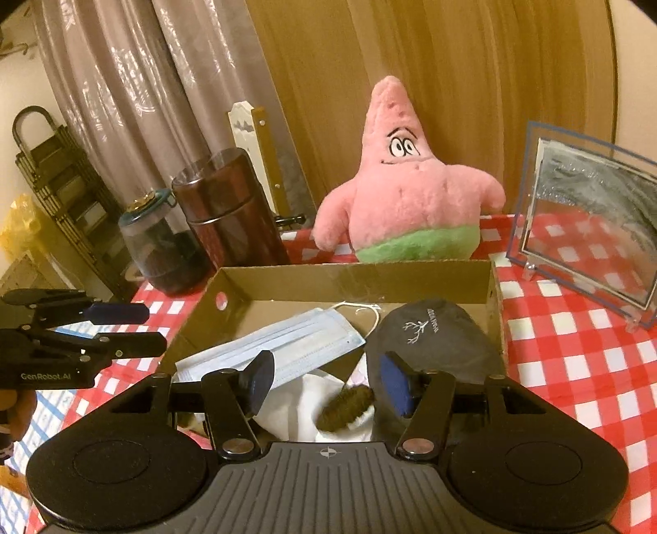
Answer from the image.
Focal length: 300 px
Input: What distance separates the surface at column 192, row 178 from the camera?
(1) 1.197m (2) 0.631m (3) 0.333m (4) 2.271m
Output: 3
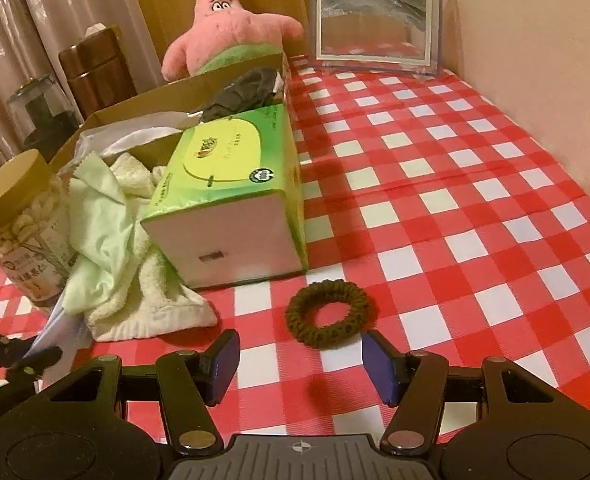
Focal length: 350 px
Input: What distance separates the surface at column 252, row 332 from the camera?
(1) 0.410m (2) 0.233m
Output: 2
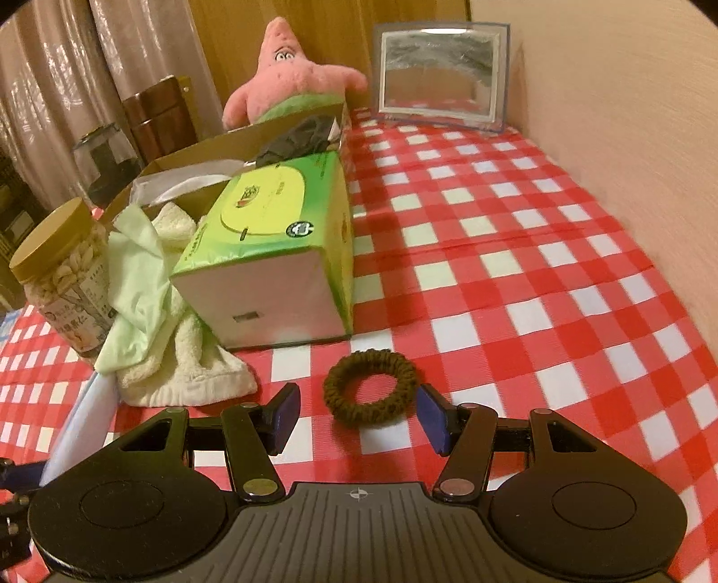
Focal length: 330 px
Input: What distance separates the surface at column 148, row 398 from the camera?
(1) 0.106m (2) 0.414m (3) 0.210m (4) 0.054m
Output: 3
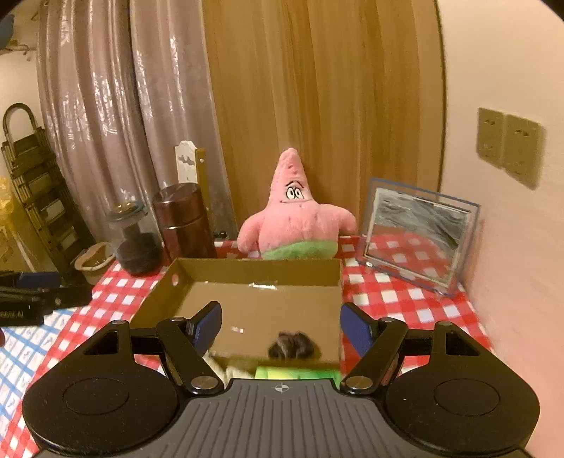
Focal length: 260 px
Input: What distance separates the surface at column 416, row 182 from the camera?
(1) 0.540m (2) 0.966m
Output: 1
